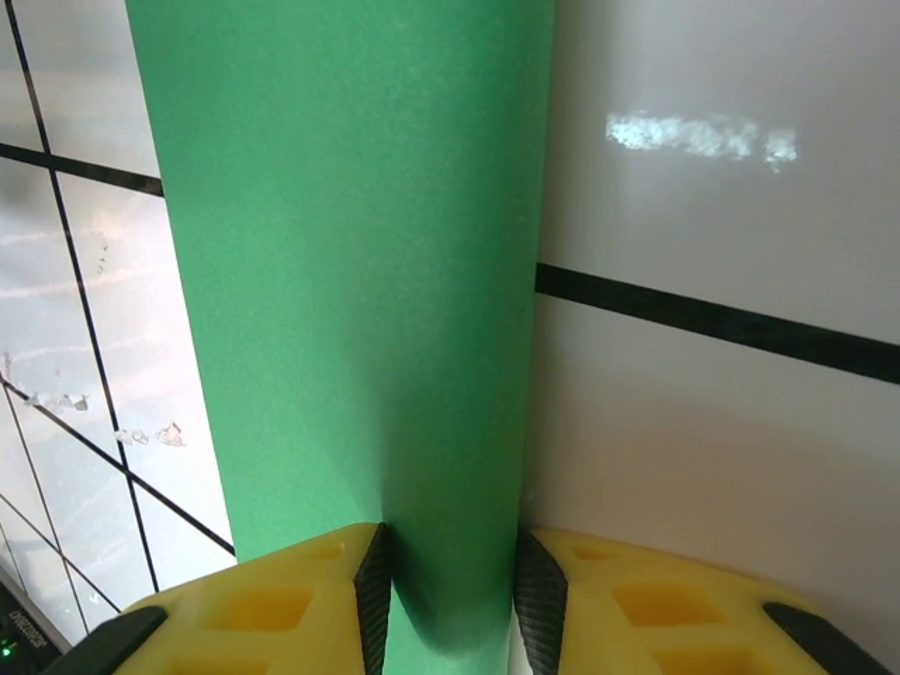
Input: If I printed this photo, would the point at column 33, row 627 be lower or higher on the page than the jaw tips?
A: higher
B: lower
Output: B: lower
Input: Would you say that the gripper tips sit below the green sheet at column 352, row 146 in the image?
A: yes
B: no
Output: A: yes
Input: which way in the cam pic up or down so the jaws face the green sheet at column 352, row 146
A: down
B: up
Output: B: up
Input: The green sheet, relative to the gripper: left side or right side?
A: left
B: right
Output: A: left
